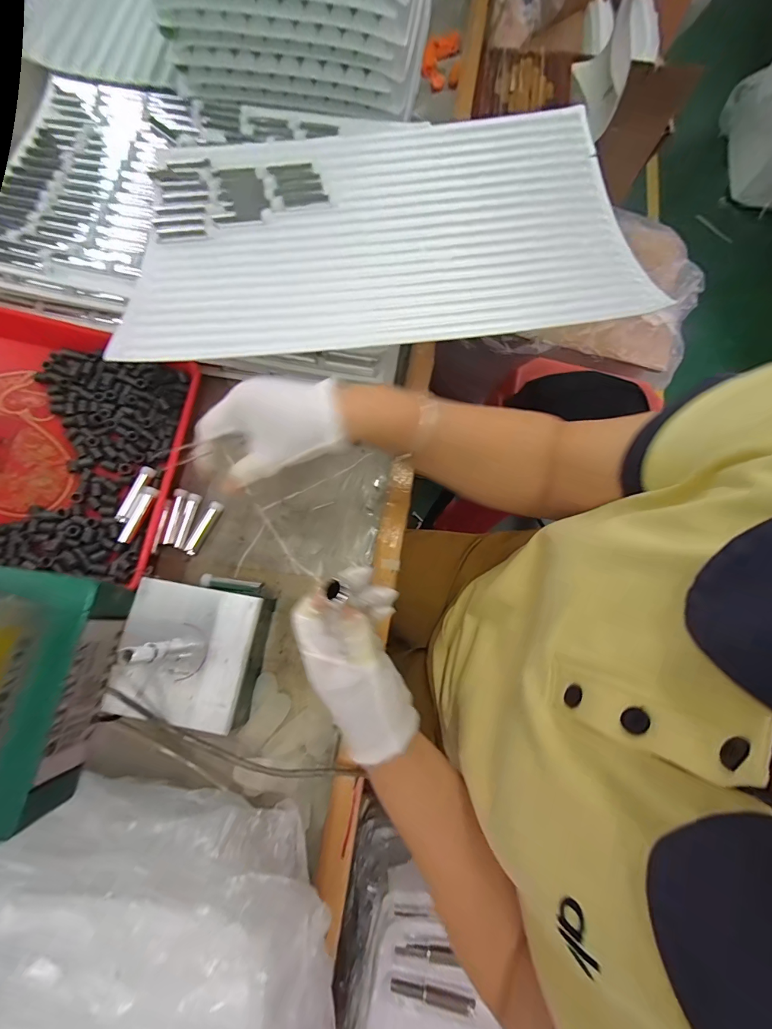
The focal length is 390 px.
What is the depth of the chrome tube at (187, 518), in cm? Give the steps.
Edges: (195, 494), (179, 549)
Real span ≈ 6.5 cm
Span in the image = √((195 − 179)² + (549 − 494)²) = 57 px
Depth = focal length × real span / span in the image = 390 × 6.5 / 57 = 44.5 cm
